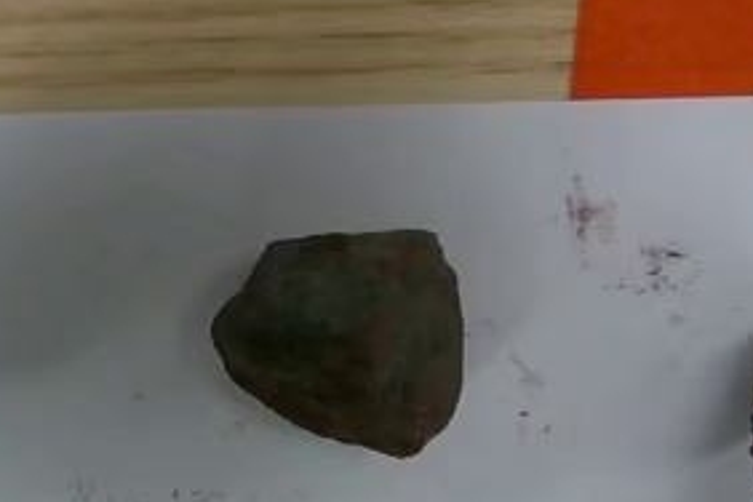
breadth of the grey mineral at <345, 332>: 1.0 inches.
